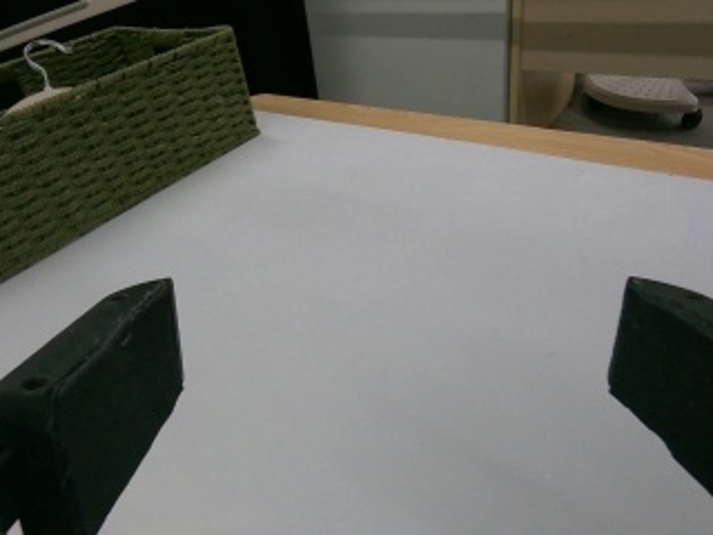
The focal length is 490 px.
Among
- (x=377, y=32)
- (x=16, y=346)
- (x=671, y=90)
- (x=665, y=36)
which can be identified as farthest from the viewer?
(x=671, y=90)

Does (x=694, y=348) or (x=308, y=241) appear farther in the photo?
(x=308, y=241)

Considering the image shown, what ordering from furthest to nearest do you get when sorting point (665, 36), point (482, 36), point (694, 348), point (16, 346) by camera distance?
point (482, 36), point (665, 36), point (16, 346), point (694, 348)

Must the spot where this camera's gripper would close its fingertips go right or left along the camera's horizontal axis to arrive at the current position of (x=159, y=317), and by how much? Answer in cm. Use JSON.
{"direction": "left", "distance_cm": 4.2}

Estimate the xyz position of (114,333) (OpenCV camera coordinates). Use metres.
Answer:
(-0.037, 0.010, 0.073)

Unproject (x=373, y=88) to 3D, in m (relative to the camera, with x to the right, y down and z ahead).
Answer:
(0.056, -0.610, 1.645)

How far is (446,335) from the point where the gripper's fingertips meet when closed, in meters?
0.186

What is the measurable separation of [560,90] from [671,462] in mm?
1851

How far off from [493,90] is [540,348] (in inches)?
55.02

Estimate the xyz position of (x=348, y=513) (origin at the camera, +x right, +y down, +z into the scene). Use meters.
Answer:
(-0.004, 0.110, 0.216)

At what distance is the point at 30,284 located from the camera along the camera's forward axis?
1.320ft

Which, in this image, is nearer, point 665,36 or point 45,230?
point 45,230

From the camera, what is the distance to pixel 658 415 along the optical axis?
0.085 m

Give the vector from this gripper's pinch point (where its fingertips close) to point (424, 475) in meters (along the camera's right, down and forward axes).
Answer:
(0.024, 0.090, 0.112)

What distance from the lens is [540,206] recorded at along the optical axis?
377 millimetres

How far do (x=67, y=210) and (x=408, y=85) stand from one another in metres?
1.352

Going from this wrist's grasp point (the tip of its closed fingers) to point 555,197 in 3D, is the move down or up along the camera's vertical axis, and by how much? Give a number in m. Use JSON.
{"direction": "up", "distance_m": 0.062}

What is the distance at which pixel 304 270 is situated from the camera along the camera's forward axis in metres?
0.361

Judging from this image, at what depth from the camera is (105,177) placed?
0.453 metres

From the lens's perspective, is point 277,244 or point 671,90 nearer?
point 277,244

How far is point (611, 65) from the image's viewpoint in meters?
1.297

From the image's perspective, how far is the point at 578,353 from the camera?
0.867 feet

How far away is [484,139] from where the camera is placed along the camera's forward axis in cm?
51.9

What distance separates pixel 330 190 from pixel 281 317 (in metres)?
0.164

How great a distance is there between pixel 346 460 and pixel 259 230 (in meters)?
0.231

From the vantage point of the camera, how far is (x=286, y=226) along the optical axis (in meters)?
0.412

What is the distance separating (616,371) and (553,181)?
0.341m
